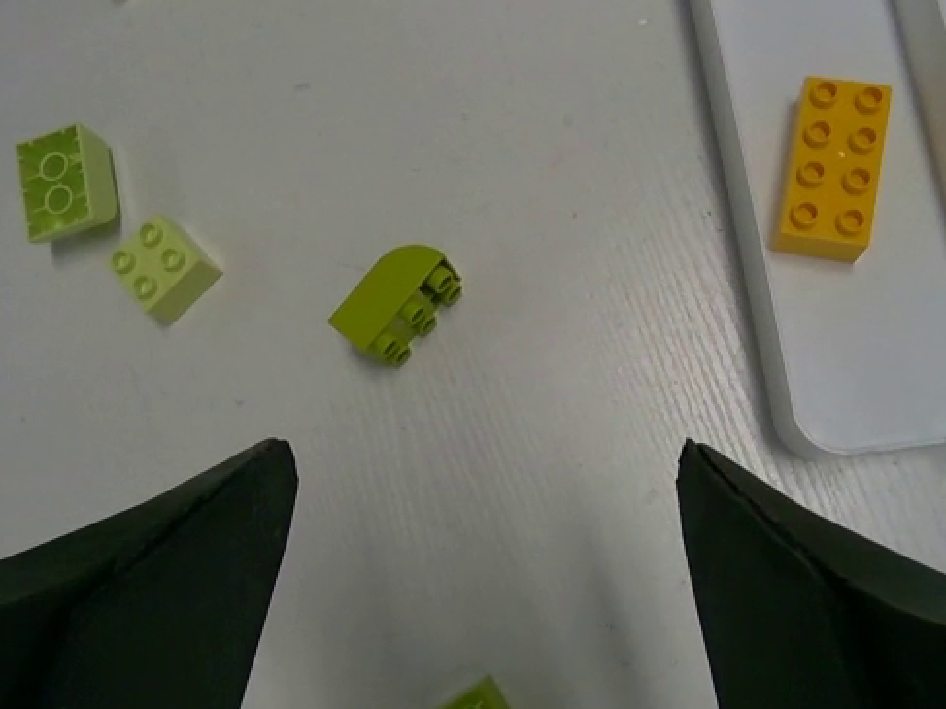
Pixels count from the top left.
Q: Stitching this image onto the right end of a panorama, would the orange lego at (842, 113) sit nearer the stitch line than the far edge?
(A) no
(B) yes
A: (A)
Q: After turning the printed photo 180 degrees, which side of the lime green lego at (410, 282) is the orange lego at (842, 113) on, right or left?
(A) left
(B) right
A: (A)
